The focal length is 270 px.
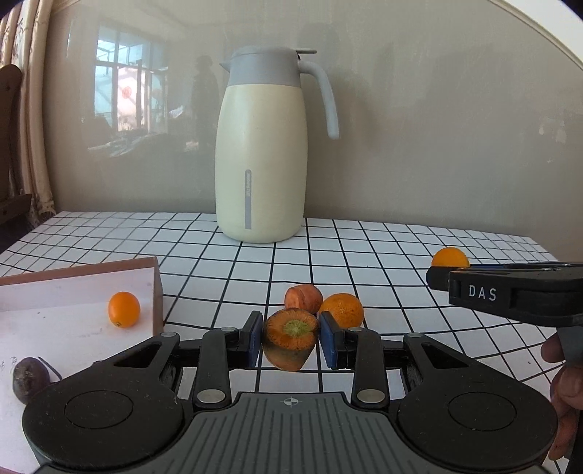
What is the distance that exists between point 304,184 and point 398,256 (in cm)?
17.0

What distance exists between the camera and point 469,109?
0.39m

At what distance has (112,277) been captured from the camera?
0.753ft

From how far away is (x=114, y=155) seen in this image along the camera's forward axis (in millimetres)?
450

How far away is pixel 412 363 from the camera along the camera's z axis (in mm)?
77

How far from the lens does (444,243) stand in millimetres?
417

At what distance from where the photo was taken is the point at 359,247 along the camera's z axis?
387 mm

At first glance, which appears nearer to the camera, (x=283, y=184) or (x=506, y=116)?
(x=283, y=184)

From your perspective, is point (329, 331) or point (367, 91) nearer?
point (329, 331)

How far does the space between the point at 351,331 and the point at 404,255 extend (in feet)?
0.99

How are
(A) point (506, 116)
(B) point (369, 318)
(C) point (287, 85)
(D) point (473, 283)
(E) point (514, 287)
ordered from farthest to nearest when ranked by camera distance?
(A) point (506, 116) → (C) point (287, 85) → (B) point (369, 318) → (D) point (473, 283) → (E) point (514, 287)

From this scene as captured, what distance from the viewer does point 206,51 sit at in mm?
367

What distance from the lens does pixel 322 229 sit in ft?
1.42

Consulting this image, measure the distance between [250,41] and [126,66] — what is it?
25.3cm

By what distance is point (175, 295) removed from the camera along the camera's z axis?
0.27 meters

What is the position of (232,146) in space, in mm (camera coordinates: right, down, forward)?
(-74, -133, 322)

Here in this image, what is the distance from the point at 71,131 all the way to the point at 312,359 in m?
0.66

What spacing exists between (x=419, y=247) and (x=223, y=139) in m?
0.33

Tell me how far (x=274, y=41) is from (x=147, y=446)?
510mm

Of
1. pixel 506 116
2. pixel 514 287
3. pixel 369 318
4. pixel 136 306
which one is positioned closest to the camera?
pixel 514 287

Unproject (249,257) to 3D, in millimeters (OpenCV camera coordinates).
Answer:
(-53, 8, 346)

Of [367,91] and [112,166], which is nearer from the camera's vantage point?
[367,91]

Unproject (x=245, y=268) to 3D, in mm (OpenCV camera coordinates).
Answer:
(-54, 20, 325)
